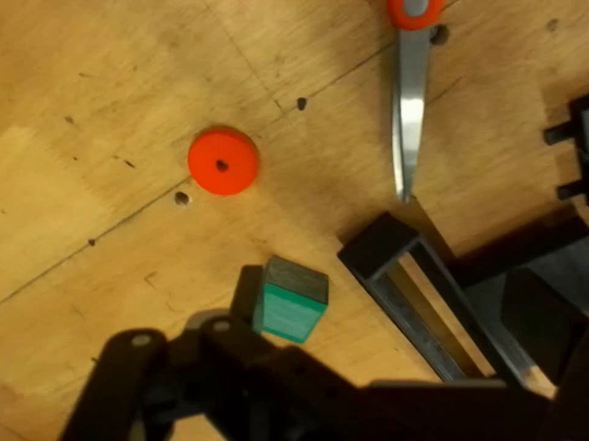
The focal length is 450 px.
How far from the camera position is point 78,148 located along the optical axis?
9.81 inches

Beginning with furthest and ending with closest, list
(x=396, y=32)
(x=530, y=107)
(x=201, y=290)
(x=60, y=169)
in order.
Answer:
(x=201, y=290), (x=60, y=169), (x=530, y=107), (x=396, y=32)

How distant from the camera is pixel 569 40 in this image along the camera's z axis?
202mm

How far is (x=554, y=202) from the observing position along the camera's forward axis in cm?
24.6

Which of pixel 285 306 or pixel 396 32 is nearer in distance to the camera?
pixel 396 32

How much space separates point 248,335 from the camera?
111 mm

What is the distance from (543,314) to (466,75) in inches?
4.95

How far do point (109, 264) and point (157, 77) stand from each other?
0.132m

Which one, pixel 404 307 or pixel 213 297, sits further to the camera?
pixel 213 297

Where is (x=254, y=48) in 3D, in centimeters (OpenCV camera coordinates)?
(-1.9, -8.1, 21.3)

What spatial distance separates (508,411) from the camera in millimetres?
87

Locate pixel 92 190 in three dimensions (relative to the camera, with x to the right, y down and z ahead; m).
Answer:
(-0.117, -0.017, 0.263)

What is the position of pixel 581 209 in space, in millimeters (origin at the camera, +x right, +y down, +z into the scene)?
(158, -6, 246)

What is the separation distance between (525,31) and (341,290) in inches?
6.84

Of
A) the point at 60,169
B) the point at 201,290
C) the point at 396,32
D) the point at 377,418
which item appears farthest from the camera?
the point at 201,290

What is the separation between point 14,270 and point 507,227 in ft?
1.026

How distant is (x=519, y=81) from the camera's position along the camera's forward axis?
0.213 meters

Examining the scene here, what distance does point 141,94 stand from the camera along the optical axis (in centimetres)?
22.9

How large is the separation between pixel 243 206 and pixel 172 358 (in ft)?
0.517

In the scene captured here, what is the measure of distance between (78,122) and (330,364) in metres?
0.230

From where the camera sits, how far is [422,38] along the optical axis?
7.74 inches

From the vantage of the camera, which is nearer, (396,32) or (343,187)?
(396,32)

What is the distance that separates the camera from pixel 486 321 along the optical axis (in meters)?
0.254
